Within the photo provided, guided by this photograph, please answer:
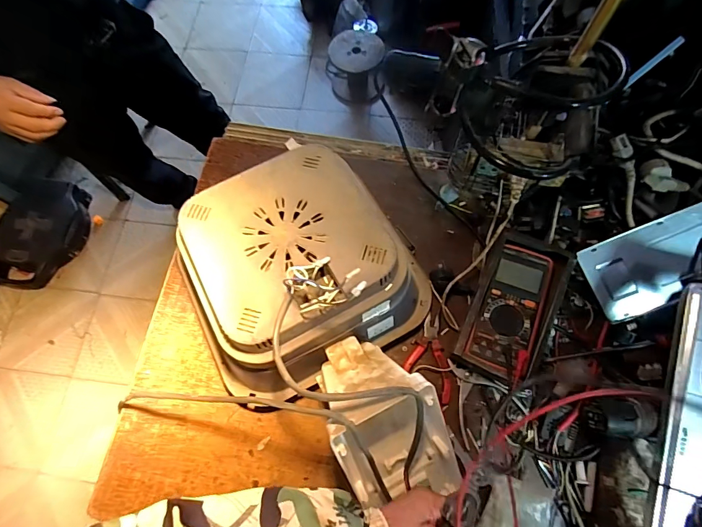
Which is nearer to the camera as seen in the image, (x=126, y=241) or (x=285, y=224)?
(x=285, y=224)

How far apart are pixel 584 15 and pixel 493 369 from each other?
406mm

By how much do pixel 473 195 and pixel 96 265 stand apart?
131.5 centimetres

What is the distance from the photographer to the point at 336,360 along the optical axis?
1.583 feet

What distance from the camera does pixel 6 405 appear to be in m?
1.20

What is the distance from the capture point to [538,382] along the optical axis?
0.55 meters

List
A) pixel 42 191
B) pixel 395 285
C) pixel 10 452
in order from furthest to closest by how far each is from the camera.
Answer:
1. pixel 42 191
2. pixel 10 452
3. pixel 395 285

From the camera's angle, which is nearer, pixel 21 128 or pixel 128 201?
pixel 21 128

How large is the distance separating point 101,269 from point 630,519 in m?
1.54

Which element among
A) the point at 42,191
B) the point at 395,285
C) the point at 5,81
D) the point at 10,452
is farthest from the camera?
the point at 42,191

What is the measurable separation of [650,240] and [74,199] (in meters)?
1.58

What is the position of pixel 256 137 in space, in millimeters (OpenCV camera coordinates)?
(-164, -219, 688)

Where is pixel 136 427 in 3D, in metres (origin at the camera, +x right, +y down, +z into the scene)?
(-0.292, 0.222, 0.536)

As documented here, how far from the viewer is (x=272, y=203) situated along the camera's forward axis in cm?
50.2

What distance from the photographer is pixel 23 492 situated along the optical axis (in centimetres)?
121.8

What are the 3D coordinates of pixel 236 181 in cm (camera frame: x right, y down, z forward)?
(-14.9, -10.7, 51.6)

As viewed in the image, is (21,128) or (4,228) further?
(4,228)

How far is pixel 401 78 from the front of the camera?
1.60 meters

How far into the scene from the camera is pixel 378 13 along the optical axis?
177.1 centimetres

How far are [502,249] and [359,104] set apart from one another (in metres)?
1.26

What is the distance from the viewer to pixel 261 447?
529mm

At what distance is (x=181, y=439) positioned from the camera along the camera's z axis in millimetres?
528

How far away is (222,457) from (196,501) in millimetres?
192
